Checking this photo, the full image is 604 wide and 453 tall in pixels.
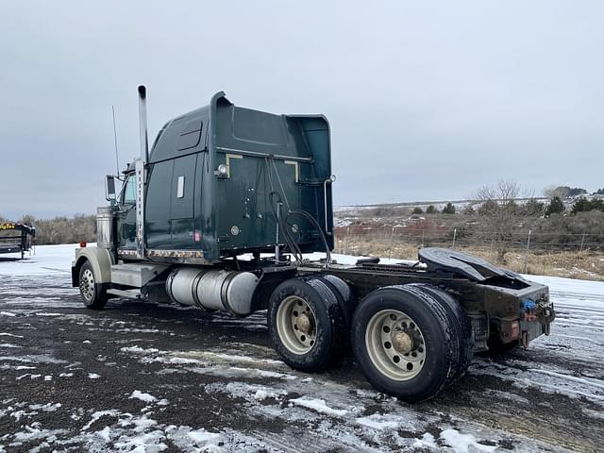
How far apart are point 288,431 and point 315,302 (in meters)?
1.53

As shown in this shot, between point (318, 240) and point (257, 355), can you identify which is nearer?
point (257, 355)

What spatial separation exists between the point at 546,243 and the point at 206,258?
2034 cm

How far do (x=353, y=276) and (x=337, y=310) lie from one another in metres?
0.50

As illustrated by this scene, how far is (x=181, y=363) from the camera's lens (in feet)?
17.7

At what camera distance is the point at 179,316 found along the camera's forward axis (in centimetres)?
838

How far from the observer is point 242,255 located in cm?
730

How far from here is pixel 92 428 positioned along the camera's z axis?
3656mm

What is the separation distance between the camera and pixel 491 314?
4.31 meters

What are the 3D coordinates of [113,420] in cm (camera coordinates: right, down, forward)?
(-155, 159, 381)

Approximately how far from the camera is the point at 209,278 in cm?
675

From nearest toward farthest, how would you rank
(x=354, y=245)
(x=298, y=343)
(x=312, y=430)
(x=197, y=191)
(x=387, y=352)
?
(x=312, y=430) → (x=387, y=352) → (x=298, y=343) → (x=197, y=191) → (x=354, y=245)

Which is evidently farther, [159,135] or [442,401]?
[159,135]

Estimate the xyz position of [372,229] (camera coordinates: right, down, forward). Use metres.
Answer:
(3.68, 0.17, 24.30)

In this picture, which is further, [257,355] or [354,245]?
[354,245]

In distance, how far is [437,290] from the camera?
14.1 ft

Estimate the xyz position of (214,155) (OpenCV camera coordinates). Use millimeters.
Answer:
(-1194, -974, 6344)

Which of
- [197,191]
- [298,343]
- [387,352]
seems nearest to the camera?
[387,352]

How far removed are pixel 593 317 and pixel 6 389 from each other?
850 cm

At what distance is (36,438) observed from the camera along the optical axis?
3.50 meters

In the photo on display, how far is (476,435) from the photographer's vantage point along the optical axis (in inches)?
138

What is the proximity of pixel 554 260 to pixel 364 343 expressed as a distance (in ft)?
57.8

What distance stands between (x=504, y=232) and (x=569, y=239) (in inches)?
191
